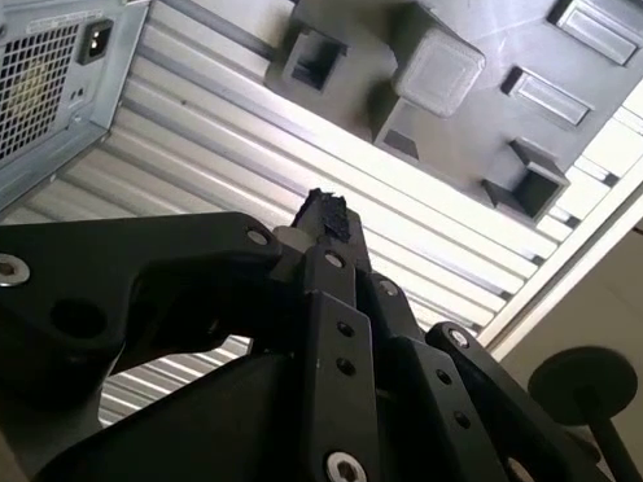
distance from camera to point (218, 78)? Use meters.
0.349m
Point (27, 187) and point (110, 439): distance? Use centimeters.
25.8cm
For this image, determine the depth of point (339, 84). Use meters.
0.342m
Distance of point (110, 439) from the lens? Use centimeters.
6.0cm
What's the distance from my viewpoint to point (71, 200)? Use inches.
15.8in
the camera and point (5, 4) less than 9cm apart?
no
